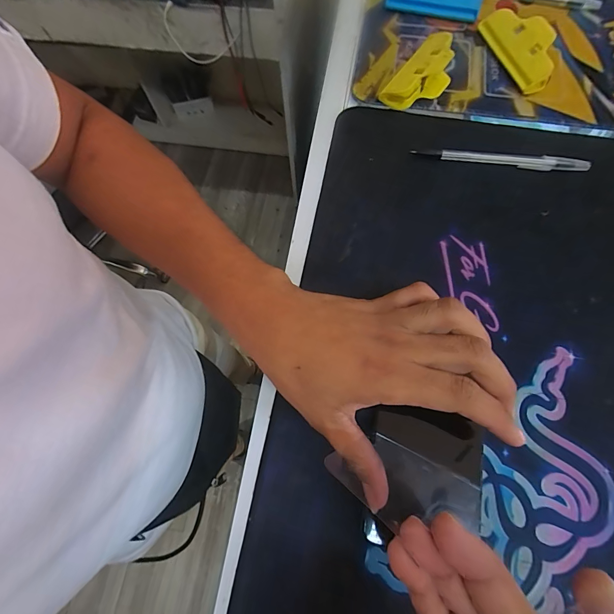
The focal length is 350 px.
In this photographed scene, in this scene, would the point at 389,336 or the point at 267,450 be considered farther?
the point at 267,450

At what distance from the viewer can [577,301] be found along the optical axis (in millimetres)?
278

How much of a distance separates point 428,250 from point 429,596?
9.13 inches

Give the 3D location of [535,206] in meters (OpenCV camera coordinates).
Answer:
(0.199, -0.087, 0.303)

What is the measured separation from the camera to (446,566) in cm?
15.4

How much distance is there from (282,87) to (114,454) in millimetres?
1094

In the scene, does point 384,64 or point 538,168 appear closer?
point 538,168

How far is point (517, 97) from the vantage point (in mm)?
341

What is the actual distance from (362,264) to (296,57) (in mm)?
915

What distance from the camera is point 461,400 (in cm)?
19.0

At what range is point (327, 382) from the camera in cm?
20.1

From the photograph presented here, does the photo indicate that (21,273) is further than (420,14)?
No

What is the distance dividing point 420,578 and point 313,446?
4.28 inches

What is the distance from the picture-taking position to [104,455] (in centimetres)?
22.8

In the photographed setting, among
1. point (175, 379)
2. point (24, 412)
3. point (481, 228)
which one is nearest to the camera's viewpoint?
point (24, 412)

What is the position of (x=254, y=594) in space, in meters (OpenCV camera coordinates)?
(-0.034, 0.185, 0.224)

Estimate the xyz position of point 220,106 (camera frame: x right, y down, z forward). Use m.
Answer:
(-0.371, -0.862, 1.495)

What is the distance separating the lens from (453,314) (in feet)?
0.663

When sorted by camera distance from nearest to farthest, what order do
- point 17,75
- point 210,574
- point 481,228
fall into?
point 17,75, point 481,228, point 210,574

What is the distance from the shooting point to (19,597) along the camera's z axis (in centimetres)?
18.6

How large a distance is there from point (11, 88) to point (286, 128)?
1.058 metres

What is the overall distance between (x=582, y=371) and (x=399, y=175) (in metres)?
0.215

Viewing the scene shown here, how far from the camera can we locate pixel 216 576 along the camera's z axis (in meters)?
1.130
